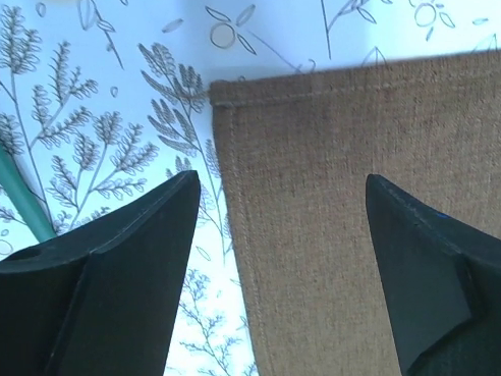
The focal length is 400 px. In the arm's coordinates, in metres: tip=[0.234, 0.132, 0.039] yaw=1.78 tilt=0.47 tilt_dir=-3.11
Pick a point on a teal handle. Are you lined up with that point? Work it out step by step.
Teal handle: at (5, 171)
Where the gripper would land: (276, 153)
Offset right in the picture ≈ -0.113 m
Offset up in the picture ≈ -0.005 m
Picture right, in the arm's axes = (cos(yaw), sin(yaw)) = (cos(1.78), sin(1.78)) = (-0.208, 0.978)
Picture up, in the arm's axes = (-sin(yaw), cos(yaw)) = (-0.978, -0.208)
Move = offset right × picture right + offset up × picture up = -0.113 × (-0.208, 0.978) + (-0.005) × (-0.978, -0.208) = (0.028, -0.109) m
New position = tip + move = (0.234, 0.132) + (0.028, -0.109) = (0.262, 0.023) m
Distance to move = √(0.028² + (-0.109)²) = 0.113 m
Lined up (within 0.02 m)? 0.113 ≥ 0.02, so no
